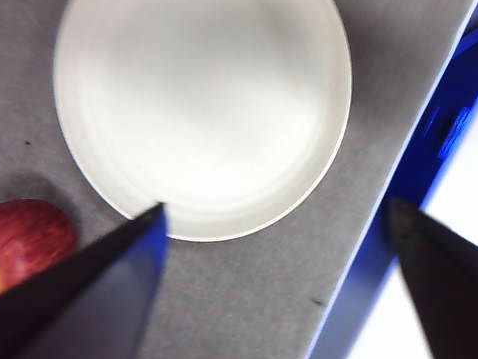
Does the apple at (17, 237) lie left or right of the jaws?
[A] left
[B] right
A
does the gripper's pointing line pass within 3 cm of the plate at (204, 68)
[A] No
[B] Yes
A
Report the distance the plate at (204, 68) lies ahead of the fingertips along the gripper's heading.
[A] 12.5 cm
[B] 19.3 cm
B
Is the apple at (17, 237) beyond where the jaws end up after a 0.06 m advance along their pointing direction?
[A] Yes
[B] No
A
